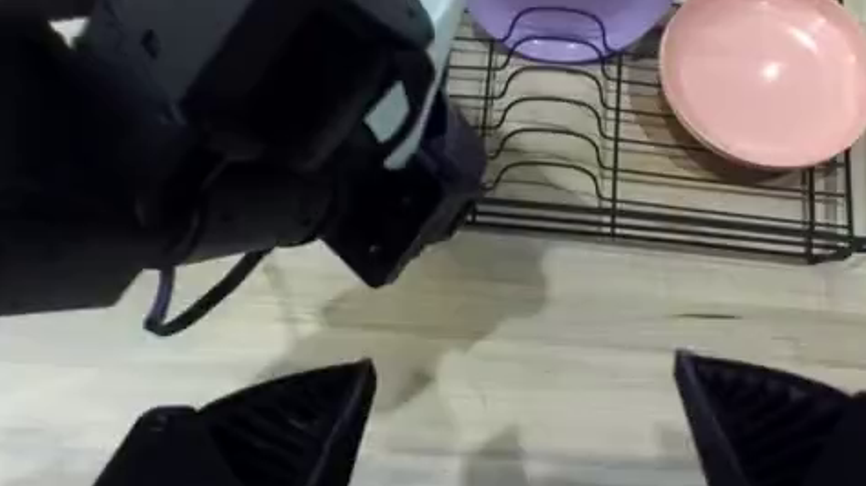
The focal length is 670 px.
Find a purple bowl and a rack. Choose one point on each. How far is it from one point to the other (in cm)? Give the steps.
Purple bowl: pixel (561, 21), depth ≈ 54.6 cm
Rack: pixel (656, 176), depth ≈ 54.8 cm
Difference in the image plane ≈ 14.9 cm
Depth difference = 54.8 - 54.6 = 0.2 cm
Straight-line distance = sqrt(difference in the image plane^2 + depth difference^2) = sqrt(14.9^2 + 0.2^2) = 14.9 cm
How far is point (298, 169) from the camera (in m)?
0.223
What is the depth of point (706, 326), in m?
0.521
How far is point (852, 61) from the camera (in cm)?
53.9
